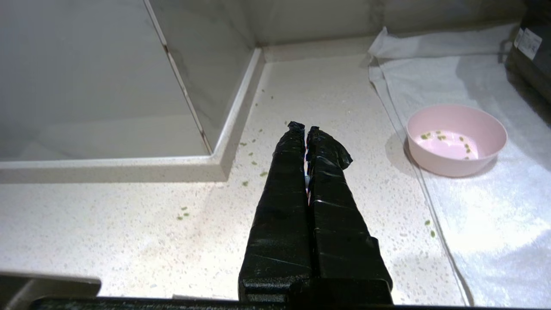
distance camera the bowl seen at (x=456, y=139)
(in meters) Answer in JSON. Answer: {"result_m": 0.426}
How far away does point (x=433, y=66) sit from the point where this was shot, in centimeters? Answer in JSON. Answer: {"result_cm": 57.0}
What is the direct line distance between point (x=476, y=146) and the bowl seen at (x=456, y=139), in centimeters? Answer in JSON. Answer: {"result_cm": 2.8}
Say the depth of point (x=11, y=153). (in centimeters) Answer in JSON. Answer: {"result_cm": 49.7}
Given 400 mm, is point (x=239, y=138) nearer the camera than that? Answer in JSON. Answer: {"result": false}
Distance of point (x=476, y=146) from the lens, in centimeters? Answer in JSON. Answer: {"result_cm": 40.9}
